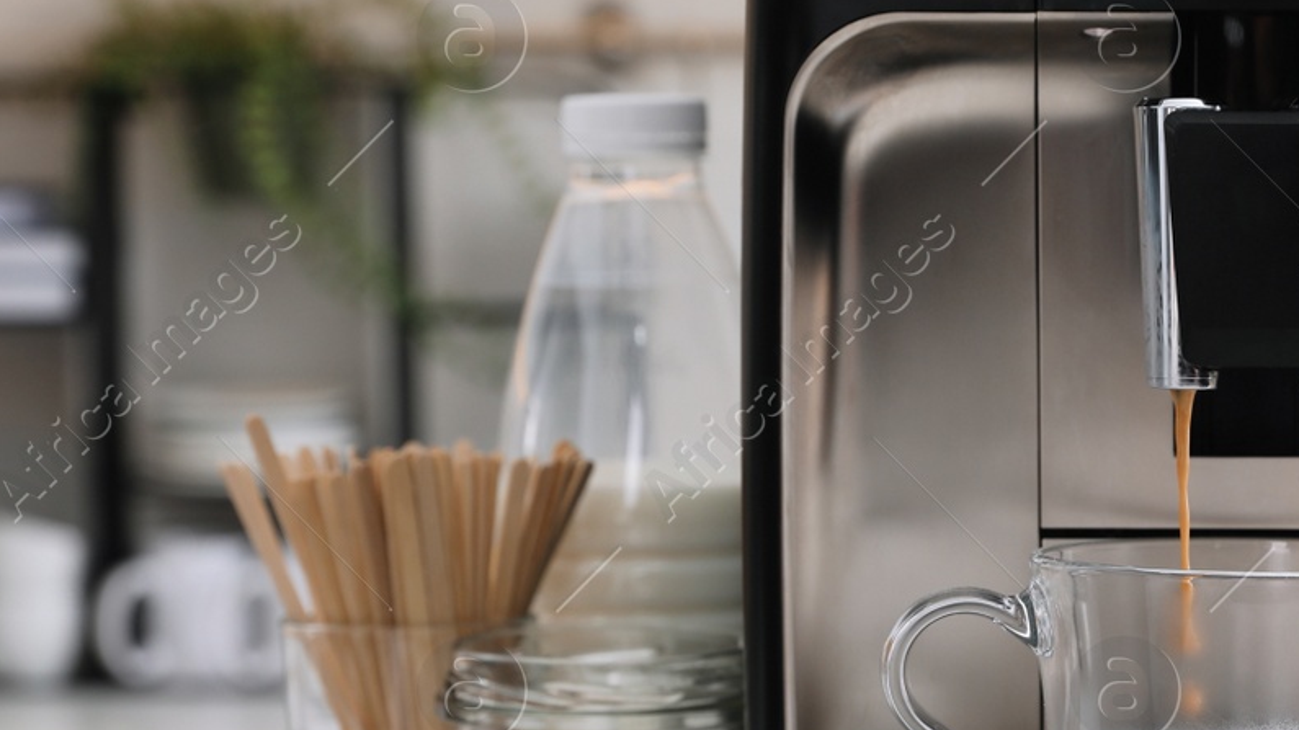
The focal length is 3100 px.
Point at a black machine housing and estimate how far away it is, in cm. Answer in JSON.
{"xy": [1255, 33], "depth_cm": 74.3}
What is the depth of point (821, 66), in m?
0.753
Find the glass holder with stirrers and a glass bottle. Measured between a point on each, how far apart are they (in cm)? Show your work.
Glass holder with stirrers: pixel (392, 660), depth ≈ 82.6 cm
Glass bottle: pixel (638, 365), depth ≈ 87.8 cm
Difference in the image plane ≈ 10.1 cm
Depth difference = 87.8 − 82.6 = 5.2 cm
Straight-line distance = √(difference in the image plane² + depth difference²) = √(10.1² + 5.2²) = 11.4 cm
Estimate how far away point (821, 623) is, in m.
0.773
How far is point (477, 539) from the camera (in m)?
0.825
